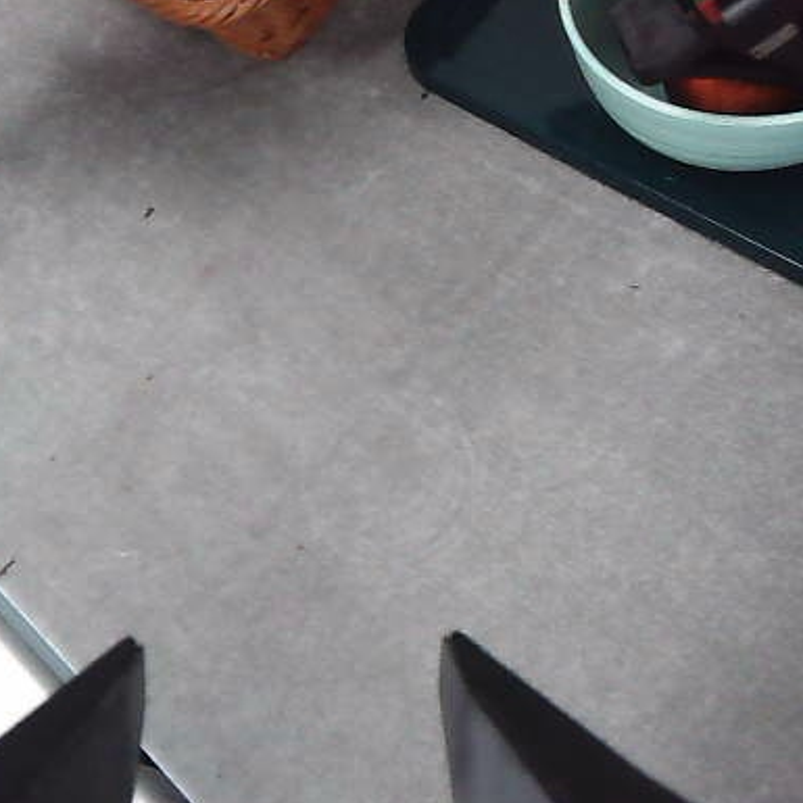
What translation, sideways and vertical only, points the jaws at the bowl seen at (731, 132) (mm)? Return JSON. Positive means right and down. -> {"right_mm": 127, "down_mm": -57}
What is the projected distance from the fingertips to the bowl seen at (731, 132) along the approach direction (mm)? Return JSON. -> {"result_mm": 181}
